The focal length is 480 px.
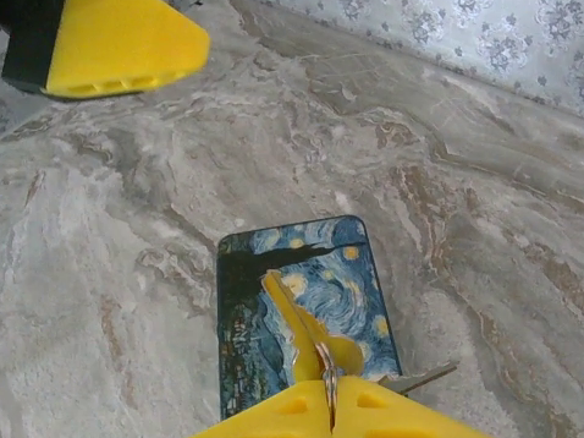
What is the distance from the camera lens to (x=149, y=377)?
1.411 ft

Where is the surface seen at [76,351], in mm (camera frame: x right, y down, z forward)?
(-199, 123, 454)

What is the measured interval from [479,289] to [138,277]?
0.34 m

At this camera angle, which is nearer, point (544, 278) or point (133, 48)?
point (133, 48)

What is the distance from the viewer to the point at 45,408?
1.396 feet

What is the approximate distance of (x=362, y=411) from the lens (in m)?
0.07

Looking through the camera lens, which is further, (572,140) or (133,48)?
(572,140)

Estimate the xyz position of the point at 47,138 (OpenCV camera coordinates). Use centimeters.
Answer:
(-31.7, -10.4, 64.1)

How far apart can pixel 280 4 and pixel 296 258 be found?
550 mm

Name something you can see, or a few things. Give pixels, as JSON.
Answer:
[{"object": "yellow key", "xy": [295, 316]}]

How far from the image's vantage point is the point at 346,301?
367 millimetres

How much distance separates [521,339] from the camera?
406mm

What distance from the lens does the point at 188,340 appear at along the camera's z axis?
44.6cm

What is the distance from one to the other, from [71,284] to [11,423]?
0.14 m

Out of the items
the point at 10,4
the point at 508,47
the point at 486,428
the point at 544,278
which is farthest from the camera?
the point at 508,47

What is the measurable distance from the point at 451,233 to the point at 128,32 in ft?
1.24

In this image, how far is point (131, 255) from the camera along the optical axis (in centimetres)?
51.3

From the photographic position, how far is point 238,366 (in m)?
0.35
